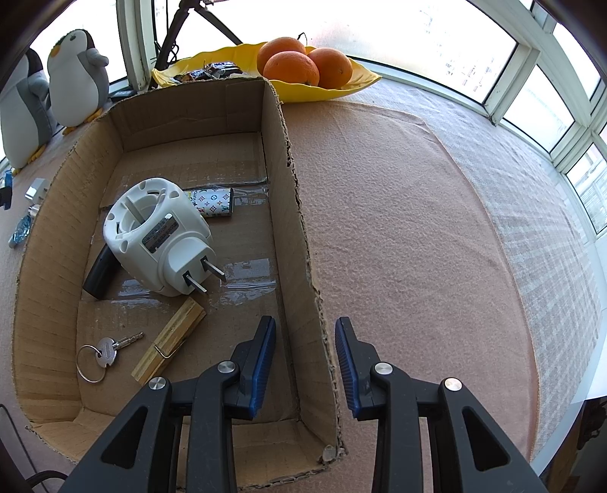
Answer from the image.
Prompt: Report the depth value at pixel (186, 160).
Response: 17.3 centimetres.

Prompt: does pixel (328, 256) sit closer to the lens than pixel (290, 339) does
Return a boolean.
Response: False

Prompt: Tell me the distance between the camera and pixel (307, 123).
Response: 22.3 centimetres.

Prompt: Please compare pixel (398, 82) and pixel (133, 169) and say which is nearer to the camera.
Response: Pixel (133, 169).

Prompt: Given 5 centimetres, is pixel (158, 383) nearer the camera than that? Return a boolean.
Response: False

